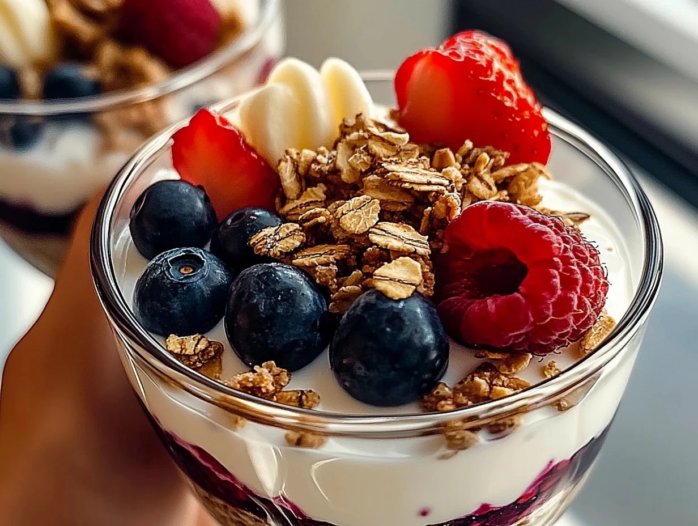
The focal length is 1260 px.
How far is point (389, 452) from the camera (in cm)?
16.5
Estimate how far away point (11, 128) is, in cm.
27.1
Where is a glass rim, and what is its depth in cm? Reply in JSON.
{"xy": [375, 423], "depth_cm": 16.1}
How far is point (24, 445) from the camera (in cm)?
24.3
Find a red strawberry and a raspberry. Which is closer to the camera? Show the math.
Red strawberry: pixel (472, 98), depth ≈ 20.0 cm
Raspberry: pixel (518, 279), depth ≈ 17.9 cm
Compare the depths: 17.9 < 20.0
Answer: raspberry
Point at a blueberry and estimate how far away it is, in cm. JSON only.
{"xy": [390, 349], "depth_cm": 16.6}
